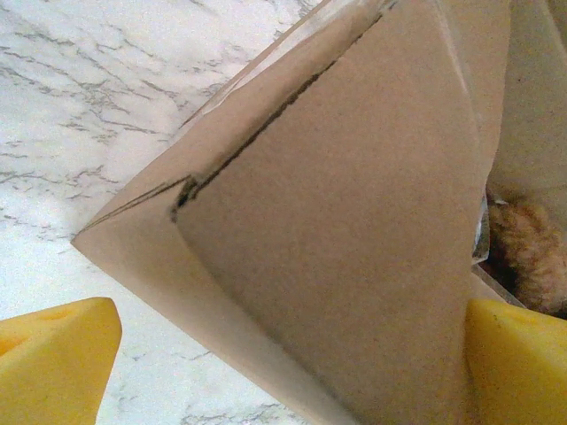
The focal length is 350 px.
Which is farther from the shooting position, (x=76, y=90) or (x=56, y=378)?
(x=76, y=90)

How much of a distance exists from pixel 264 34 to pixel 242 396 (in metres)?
0.25

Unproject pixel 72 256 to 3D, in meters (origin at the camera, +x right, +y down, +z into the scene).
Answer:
(-0.102, 0.022, 0.167)

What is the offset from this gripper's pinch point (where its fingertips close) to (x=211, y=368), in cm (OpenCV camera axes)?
(-4.2, 6.2, 10.5)

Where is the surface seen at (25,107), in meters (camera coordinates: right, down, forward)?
(-0.122, -0.049, 0.163)

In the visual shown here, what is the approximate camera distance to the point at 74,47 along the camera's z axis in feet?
0.59

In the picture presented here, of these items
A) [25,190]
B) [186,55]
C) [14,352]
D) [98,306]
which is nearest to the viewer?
[14,352]

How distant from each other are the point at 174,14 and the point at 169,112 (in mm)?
66

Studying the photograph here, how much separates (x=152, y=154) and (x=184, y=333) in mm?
102

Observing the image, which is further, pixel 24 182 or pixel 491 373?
pixel 24 182

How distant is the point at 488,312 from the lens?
8.1 cm

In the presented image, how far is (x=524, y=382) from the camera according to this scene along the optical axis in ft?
0.22

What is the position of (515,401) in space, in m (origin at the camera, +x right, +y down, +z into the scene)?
(0.048, 0.039, 0.071)

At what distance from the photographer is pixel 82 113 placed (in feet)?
0.58

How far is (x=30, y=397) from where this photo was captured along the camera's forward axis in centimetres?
6.5

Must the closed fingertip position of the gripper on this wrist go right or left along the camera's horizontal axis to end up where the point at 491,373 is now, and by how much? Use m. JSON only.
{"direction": "right", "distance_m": 0.047}

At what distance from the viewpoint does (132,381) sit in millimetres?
175

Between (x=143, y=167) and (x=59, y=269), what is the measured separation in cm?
6.6

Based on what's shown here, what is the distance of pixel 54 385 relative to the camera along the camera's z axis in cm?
7.1

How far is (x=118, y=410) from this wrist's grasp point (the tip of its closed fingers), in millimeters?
131

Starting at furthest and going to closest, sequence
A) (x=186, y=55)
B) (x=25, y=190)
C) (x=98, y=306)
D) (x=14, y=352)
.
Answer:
1. (x=186, y=55)
2. (x=25, y=190)
3. (x=98, y=306)
4. (x=14, y=352)

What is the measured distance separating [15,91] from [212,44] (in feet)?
0.39

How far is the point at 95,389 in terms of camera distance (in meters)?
0.09

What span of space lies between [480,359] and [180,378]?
15.9 centimetres

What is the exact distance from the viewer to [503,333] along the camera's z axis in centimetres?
7.4

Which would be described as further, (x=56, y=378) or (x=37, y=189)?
(x=37, y=189)

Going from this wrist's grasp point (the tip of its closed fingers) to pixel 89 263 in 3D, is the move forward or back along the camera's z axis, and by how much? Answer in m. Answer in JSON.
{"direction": "forward", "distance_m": 0.076}
